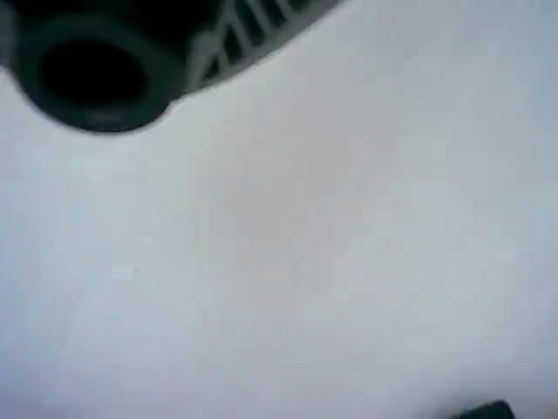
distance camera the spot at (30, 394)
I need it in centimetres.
Roughly 24.7 centimetres
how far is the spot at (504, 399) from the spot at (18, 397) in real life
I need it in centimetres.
Roughly 30.5 centimetres
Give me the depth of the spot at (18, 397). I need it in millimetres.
Roughly 246 millimetres
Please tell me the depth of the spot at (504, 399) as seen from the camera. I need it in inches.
Roughly 9.8 inches
